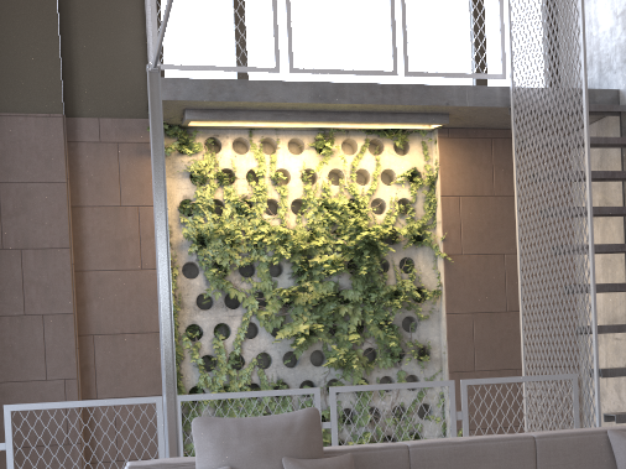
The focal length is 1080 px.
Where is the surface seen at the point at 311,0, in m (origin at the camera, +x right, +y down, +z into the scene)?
(0.00, -1.94, 9.51)

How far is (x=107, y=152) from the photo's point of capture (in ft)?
29.2

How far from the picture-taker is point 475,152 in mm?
9409

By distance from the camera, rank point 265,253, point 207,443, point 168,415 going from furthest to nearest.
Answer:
point 265,253 → point 168,415 → point 207,443

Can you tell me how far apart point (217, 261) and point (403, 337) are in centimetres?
170

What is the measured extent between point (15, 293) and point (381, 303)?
289cm

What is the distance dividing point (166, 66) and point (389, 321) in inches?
111

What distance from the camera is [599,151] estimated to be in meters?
9.20

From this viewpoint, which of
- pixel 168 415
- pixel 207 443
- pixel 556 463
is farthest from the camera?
pixel 168 415

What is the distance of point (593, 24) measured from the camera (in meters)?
9.33

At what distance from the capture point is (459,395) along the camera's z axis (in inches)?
360

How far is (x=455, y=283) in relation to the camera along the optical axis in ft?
30.3

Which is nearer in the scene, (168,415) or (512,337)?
(168,415)

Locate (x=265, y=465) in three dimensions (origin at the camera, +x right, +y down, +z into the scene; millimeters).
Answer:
(-203, 968, 4518)

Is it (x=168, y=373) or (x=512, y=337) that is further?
(x=512, y=337)

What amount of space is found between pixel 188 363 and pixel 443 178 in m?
2.64

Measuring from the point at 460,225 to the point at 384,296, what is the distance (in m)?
0.90

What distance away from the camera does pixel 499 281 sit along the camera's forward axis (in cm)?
932

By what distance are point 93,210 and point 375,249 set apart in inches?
90.5

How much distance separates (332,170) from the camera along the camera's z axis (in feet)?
30.8

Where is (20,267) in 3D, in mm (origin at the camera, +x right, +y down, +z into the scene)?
(-2202, 274, 8561)

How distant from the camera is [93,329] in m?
8.72
